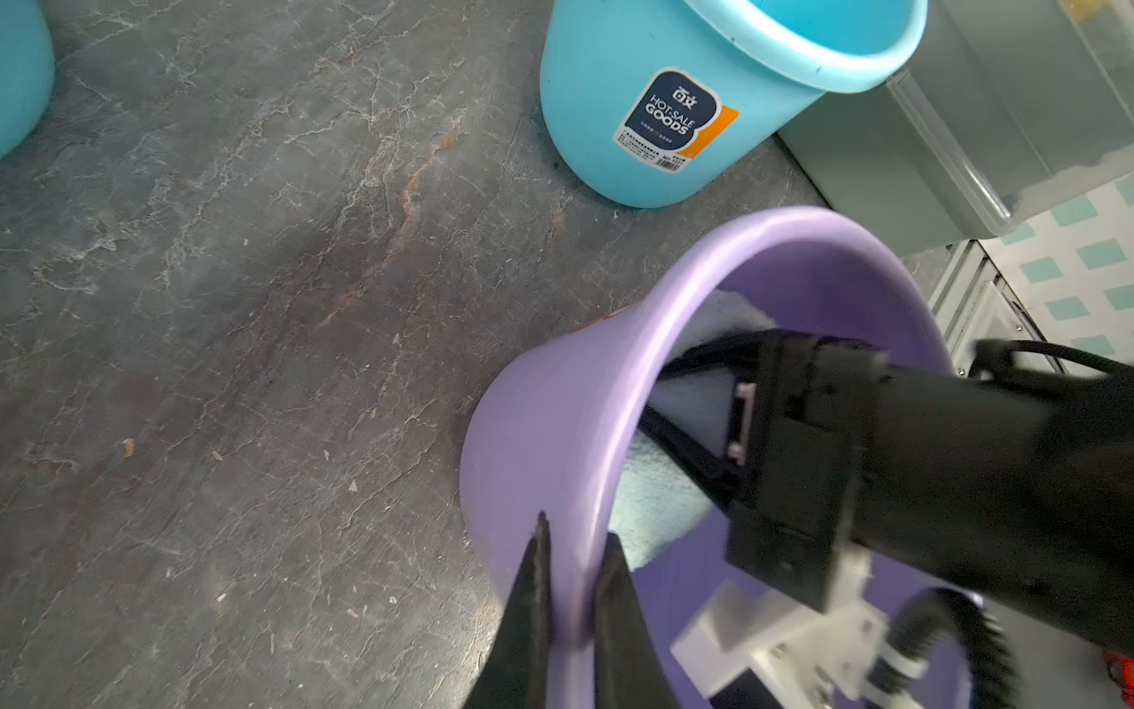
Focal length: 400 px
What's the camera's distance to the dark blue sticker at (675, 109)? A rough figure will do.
9 in from the camera.
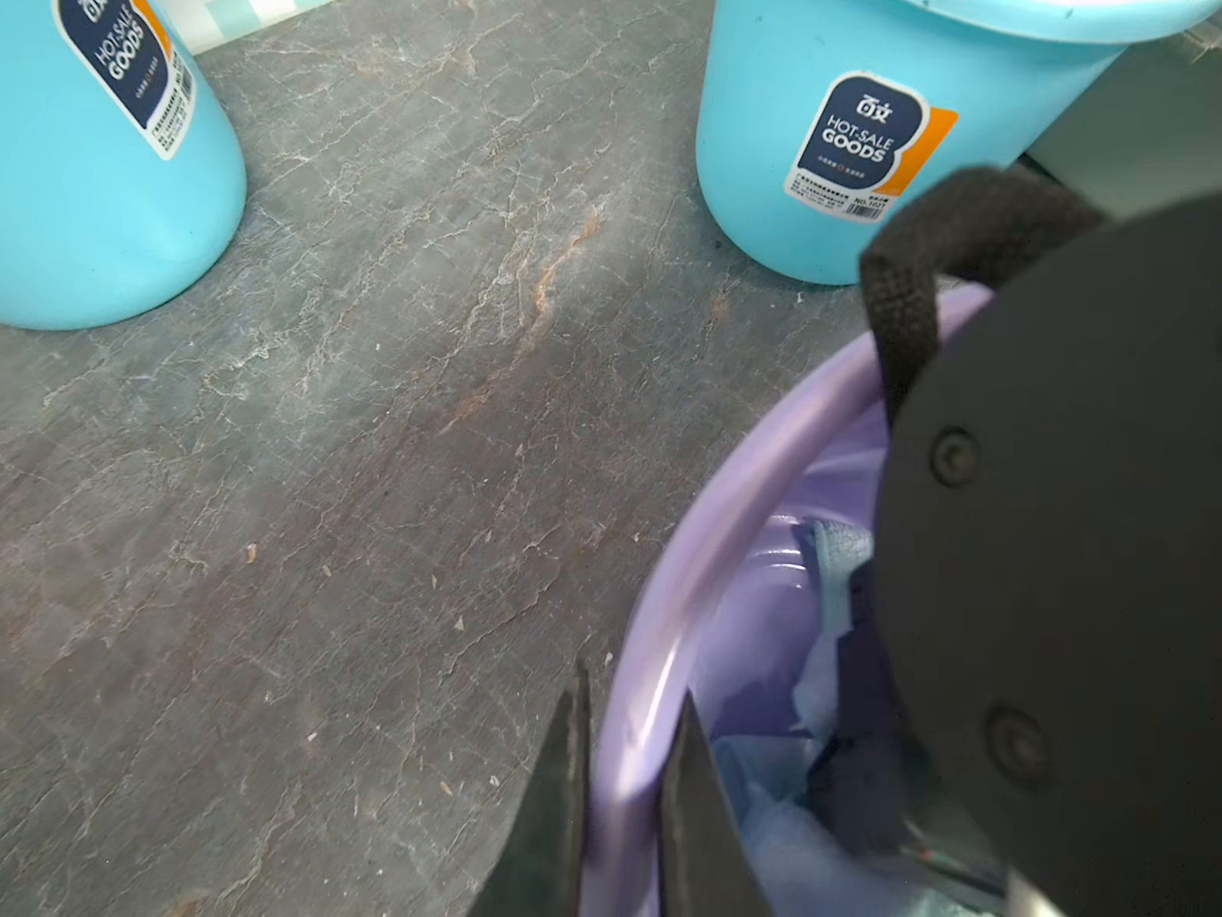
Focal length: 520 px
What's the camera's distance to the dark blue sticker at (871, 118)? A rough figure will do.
9 in from the camera.
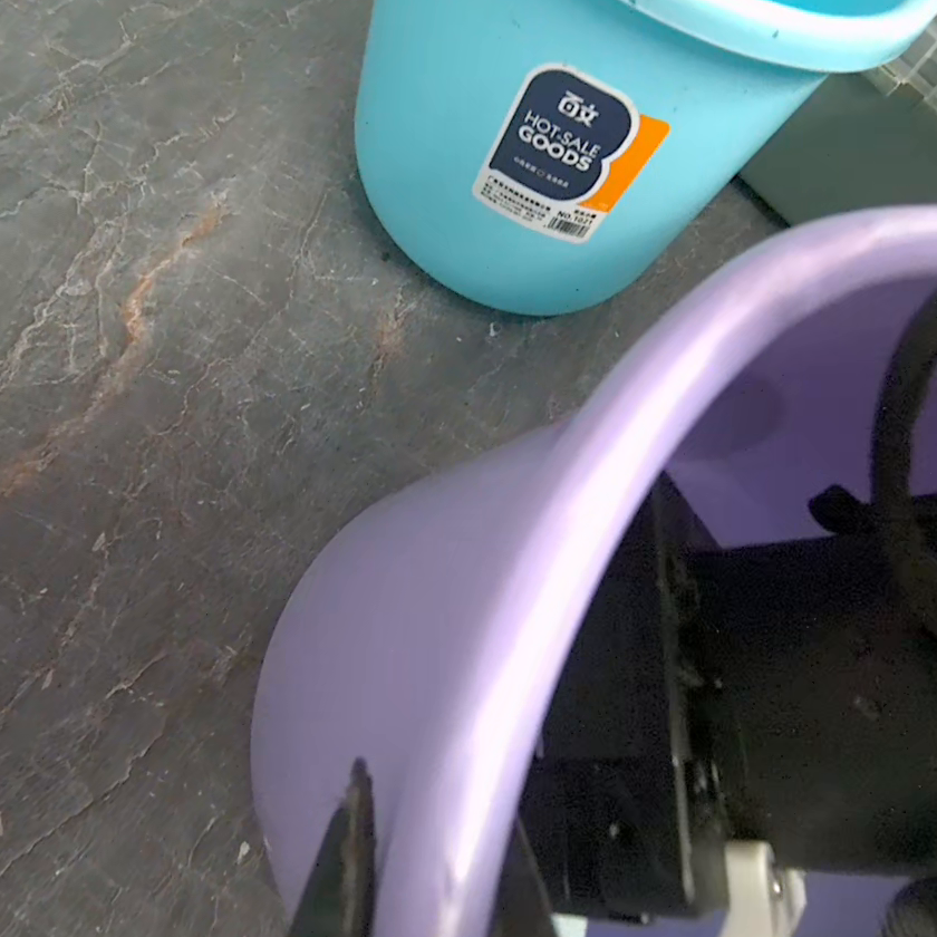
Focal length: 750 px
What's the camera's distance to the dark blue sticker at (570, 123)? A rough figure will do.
10 in from the camera.
